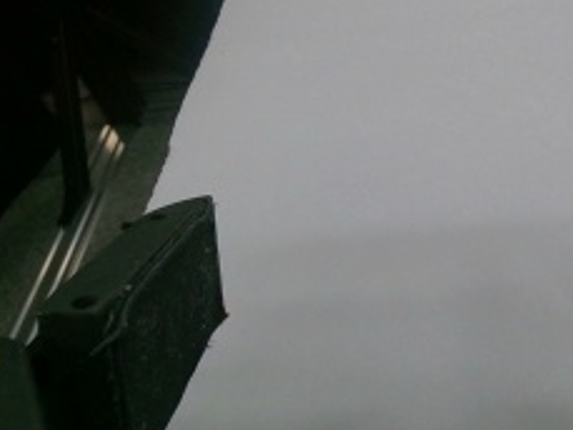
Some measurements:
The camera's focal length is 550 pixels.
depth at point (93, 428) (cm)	7.3
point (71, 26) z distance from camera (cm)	111.9
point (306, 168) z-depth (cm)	19.9
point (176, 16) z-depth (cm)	117.4
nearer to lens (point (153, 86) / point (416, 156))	point (416, 156)
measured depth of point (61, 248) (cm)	122.8
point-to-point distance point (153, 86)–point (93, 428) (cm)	137.9
